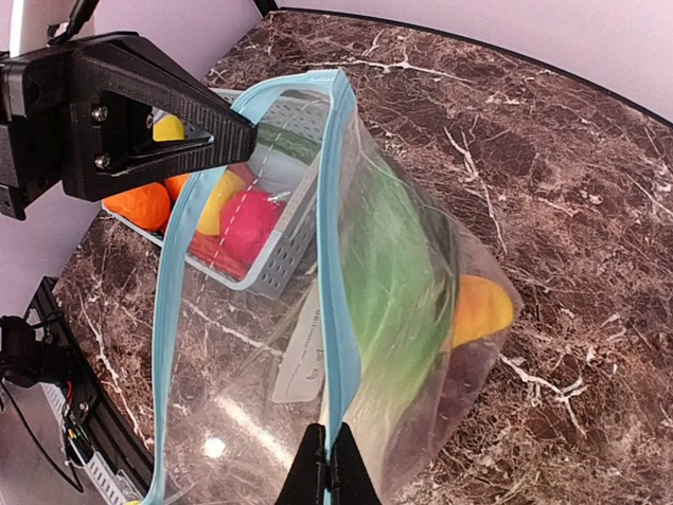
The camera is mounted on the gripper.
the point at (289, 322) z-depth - 36.5 cm
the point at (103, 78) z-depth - 10.3 cm
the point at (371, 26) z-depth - 51.1 cm
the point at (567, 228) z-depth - 32.2 cm
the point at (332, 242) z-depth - 9.6 cm
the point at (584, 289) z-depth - 29.6 cm
